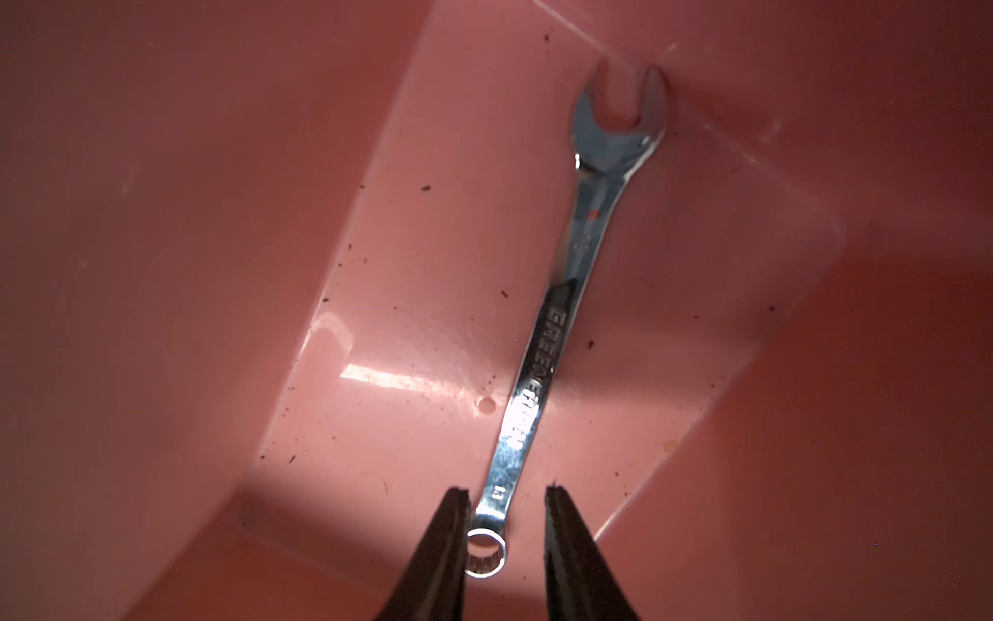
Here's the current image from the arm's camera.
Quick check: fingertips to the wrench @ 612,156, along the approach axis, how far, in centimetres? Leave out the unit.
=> 4.8
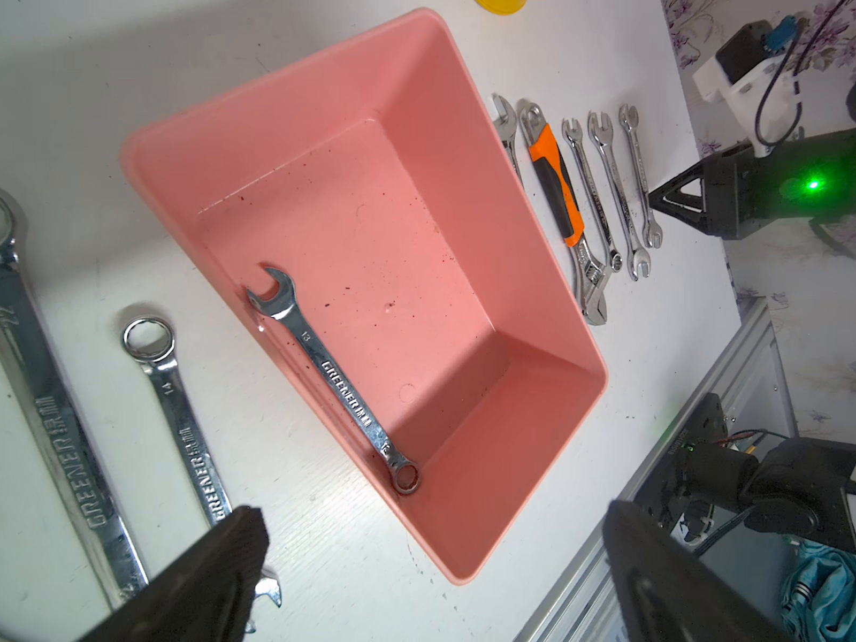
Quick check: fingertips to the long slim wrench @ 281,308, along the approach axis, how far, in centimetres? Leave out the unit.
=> 13.2
